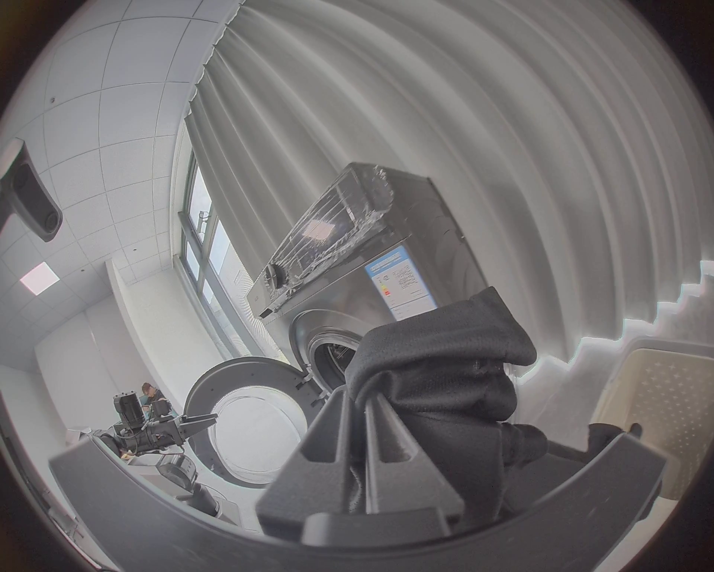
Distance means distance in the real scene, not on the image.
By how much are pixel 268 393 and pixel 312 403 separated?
5.60 inches

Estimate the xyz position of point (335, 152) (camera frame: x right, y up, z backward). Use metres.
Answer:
(-0.088, 0.548, -0.701)

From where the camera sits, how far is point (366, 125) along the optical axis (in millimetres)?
584

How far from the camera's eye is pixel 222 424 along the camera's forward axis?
404mm

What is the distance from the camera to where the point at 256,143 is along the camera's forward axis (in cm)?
82.5

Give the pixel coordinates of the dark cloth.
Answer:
[438,364]

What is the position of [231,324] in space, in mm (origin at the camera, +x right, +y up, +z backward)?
(-1798, -554, -2430)

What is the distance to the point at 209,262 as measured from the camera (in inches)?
94.10

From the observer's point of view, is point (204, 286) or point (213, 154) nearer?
point (213, 154)

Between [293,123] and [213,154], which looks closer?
[293,123]

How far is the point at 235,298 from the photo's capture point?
237.1cm

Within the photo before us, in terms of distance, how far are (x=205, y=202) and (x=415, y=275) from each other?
2614 millimetres

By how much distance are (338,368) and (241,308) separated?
2.33 metres

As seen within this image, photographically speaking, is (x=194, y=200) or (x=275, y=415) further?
(x=194, y=200)

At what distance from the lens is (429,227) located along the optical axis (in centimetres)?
31.4

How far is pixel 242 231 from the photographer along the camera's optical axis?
1119 millimetres

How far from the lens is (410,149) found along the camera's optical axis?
0.51 m

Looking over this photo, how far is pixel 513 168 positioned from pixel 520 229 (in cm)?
18.3
